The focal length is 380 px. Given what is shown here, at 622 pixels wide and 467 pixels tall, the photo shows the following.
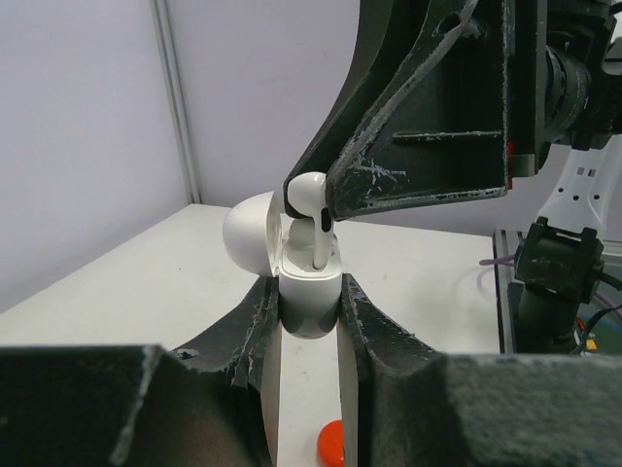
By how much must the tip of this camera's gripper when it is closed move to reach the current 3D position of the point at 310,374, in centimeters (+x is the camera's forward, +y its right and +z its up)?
(29.6, -0.1, -14.2)

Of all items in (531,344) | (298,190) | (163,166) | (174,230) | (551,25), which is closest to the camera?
(298,190)

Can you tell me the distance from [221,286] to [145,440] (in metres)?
0.602

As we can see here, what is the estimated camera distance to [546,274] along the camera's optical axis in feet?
1.383

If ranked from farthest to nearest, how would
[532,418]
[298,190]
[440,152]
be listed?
[440,152]
[298,190]
[532,418]

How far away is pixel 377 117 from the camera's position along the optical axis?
123 millimetres

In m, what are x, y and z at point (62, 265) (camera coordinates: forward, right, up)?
(0.690, -0.455, -0.051)

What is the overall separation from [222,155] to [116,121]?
0.246 metres

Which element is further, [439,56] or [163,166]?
[163,166]

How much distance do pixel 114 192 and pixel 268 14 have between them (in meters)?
0.477

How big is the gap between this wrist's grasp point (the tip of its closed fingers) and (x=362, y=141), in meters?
0.059

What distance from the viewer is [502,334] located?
494mm

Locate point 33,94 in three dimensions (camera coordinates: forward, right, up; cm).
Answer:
(60.9, -45.0, 23.0)

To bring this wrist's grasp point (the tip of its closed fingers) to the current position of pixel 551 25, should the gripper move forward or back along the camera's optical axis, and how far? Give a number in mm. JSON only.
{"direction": "forward", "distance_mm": 51}

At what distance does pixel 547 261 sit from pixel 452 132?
0.351 meters

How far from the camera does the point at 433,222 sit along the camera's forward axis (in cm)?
79.8

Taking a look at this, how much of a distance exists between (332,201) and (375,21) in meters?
0.098

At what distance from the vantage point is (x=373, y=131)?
4.78 inches

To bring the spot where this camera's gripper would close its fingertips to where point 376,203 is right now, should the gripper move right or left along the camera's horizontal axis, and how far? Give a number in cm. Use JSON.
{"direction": "right", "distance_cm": 2.1}

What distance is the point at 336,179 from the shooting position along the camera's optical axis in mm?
115

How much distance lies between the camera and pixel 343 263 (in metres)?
0.671

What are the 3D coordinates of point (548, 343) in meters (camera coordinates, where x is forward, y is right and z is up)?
(0.461, 0.290, -0.130)

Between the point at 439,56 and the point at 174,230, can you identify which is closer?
the point at 439,56

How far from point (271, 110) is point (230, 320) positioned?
801 millimetres

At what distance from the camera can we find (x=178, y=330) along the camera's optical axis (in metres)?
0.526

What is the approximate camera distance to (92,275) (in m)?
0.670

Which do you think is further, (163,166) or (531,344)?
(163,166)
